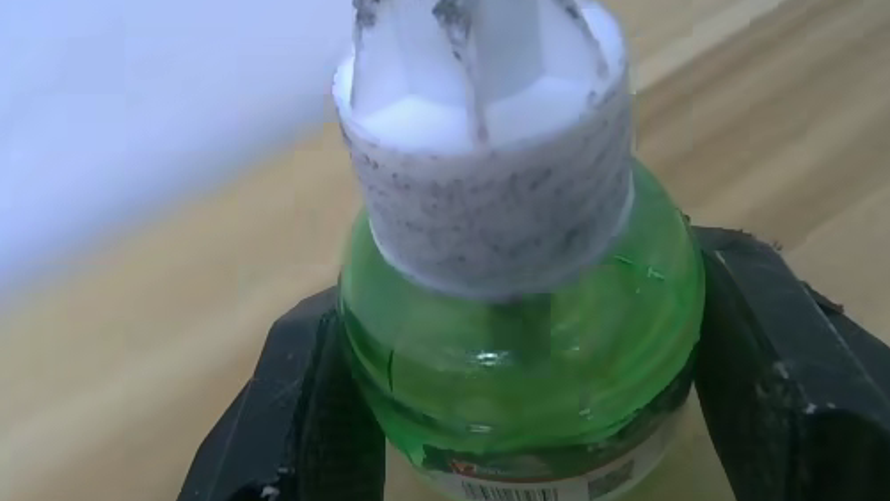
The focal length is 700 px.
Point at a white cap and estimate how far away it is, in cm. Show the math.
Position in the image: (484, 98)
Endpoints: (350, 55), (624, 55)
Apparent size = 624 − 350 = 274 px
Actual size ≈ 2.3 cm
Depth = focal length × actual size / apparent size = 700 × 2.3 / 274 = 5.9 cm
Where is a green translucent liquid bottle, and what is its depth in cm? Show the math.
Position in the image: (533, 405)
Endpoints: (362, 383), (700, 318)
Apparent size = √((700 − 362)² + (383 − 318)²) = 344 px
Actual size ≈ 3.7 cm
Depth = focal length × actual size / apparent size = 700 × 3.7 / 344 = 7.5 cm
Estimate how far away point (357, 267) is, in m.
0.076
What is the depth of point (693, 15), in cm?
18.6
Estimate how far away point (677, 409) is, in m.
0.078
